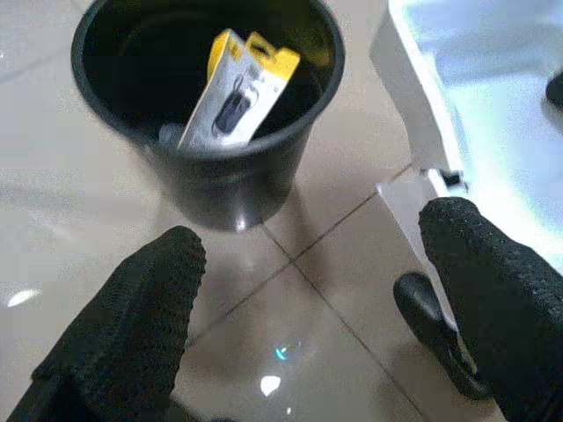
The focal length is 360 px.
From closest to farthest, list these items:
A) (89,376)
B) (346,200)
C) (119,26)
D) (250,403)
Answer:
1. (89,376)
2. (119,26)
3. (250,403)
4. (346,200)

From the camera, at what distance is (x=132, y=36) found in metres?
0.392

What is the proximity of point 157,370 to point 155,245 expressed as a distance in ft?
0.092

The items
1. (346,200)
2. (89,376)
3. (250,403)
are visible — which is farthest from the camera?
(346,200)

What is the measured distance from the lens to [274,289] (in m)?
0.539

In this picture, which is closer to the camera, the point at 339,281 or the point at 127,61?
the point at 127,61

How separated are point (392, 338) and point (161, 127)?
449mm

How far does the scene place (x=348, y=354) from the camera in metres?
0.511

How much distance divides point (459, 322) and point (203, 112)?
369 mm

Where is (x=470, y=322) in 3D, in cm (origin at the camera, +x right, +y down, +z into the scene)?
(4.1, 2.5, 7.8)

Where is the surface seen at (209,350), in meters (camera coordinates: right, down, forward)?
(-0.106, 0.199, 0.502)

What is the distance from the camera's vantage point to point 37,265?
51.9cm

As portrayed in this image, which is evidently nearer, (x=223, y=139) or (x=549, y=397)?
(x=549, y=397)

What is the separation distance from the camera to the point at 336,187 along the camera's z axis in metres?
0.599

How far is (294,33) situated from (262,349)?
41.9 cm

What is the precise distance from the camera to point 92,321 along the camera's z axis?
2.50 inches

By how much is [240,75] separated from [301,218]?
0.819ft

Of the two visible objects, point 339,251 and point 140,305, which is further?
point 339,251

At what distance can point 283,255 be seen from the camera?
0.558 m

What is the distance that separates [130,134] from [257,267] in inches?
12.20

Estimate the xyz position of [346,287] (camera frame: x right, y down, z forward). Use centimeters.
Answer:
(9.3, 12.0, 54.5)

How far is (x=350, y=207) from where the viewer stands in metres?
0.589

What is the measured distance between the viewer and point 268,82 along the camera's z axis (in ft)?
1.401
